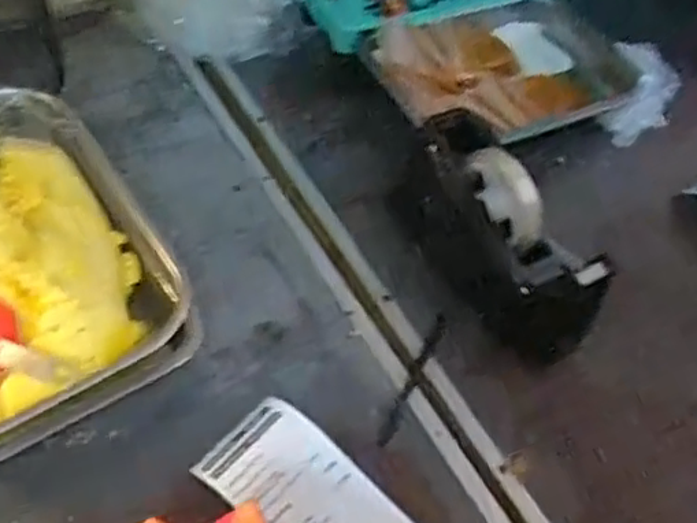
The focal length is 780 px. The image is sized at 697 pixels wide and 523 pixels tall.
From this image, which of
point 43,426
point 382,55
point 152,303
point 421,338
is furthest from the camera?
point 382,55

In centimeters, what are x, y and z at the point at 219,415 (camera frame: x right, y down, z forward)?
(-9.4, 11.3, 56.8)

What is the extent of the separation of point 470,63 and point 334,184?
0.695ft

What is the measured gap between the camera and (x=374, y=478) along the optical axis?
557 millimetres

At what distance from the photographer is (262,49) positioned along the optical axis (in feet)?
2.581

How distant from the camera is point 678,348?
24.97 inches

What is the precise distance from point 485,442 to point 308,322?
6.33 inches

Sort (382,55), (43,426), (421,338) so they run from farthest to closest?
(382,55)
(421,338)
(43,426)

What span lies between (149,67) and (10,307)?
33.2cm

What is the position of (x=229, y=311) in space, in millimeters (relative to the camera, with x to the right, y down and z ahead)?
(-94, 39, 614)

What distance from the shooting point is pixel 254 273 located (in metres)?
0.634

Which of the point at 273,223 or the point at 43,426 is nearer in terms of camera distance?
the point at 43,426

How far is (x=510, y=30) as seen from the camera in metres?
0.879

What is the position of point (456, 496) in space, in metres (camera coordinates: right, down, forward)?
(0.075, 0.164, 0.553)

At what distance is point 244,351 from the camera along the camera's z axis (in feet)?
1.968

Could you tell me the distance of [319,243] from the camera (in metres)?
0.677

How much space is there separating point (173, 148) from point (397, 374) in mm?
300

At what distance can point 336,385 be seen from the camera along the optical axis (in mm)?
593

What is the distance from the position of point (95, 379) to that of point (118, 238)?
124 mm

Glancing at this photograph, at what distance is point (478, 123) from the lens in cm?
61.2

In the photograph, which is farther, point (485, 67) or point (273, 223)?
point (485, 67)

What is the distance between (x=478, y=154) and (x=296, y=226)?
0.532ft
